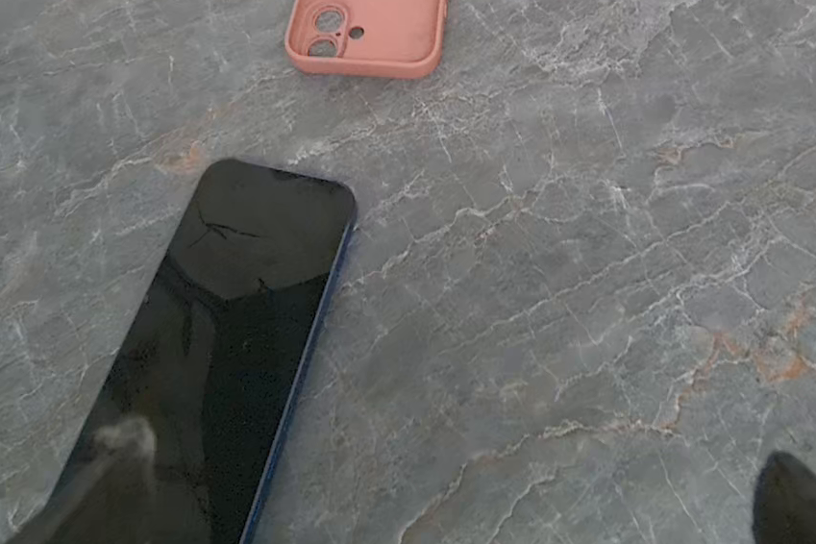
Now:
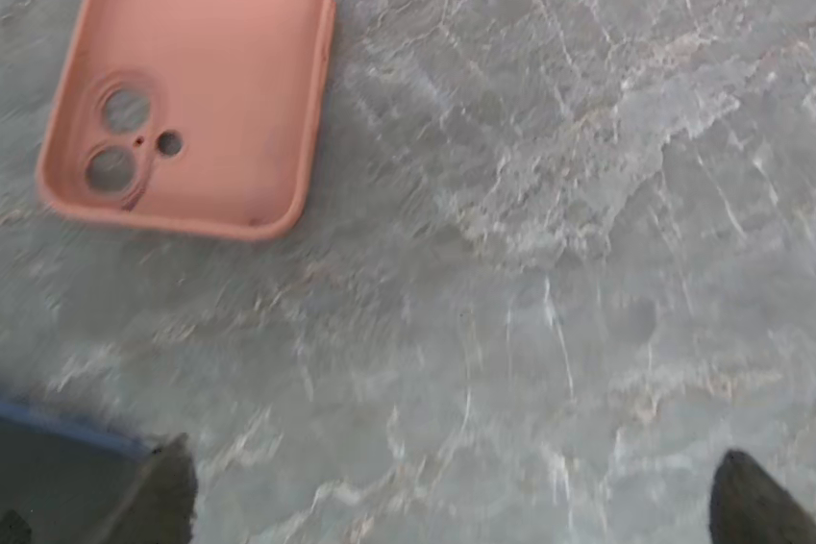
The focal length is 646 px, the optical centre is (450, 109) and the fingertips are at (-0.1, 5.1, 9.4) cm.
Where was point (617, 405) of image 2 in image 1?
[653, 155]
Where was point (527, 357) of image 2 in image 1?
[589, 132]
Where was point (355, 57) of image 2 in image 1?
out of view
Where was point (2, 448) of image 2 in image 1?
[268, 183]
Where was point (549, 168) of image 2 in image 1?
[594, 30]
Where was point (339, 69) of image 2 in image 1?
out of view
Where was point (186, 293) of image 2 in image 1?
[369, 110]
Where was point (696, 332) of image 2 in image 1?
[704, 112]
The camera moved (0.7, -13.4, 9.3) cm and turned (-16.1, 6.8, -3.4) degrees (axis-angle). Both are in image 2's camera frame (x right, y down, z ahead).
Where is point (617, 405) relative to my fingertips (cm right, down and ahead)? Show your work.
In image 1: (653, 155)
Lens distortion: small
Corrected for the turn = (653, 155) rotated by (16.1, -6.8, 3.4) degrees = (576, -18)
Shift in y = -18 − 405 = -423 px
Pixels from centre = -18 − 109 = -127 px
Depth = (focal length × move down − pixels from centre × move ahead) / shift = (646 × (-13.4) − (-127) × 9.3) / (-423) = (-8656.4 − (-1181.1)) / (-423) = -7475.3 / (-423) = 17.7 cm
Right of the camera ≈ 4.6 cm
Down from the camera ≈ 7.6 cm
From the fingertips = (right, down, depth) − fingertips = (4.6, 7.6, 17.7) − (-0.1, 5.1, 9.4) = (4.7, 2.5, 8.3) cm
Between the fingers? no
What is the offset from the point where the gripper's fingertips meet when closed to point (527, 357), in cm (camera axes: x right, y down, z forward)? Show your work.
In image 1: (589, 132)
Lens distortion: small
Corrected for the turn = (589, 132) rotated by (16.1, -6.8, 3.4) degrees = (517, -45)
Shift in y = -45 − 357 = -402 px
Pixels from centre = -45 − 109 = -154 px
Depth = (focal length × move down − pixels from centre × move ahead) / shift = (646 × (-13.4) − (-154) × 9.3) / (-402) = (-8656.4 − (-1432.2)) / (-402) = -7224.2 / (-402) = 18.0 cm
Right of the camera ≈ 2.1 cm
Down from the camera ≈ 6.5 cm
From the fingertips = (right, down, depth) − fingertips = (2.1, 6.5, 18.0) − (-0.1, 5.1, 9.4) = (2.2, 1.4, 8.6) cm
Between the fingers? no
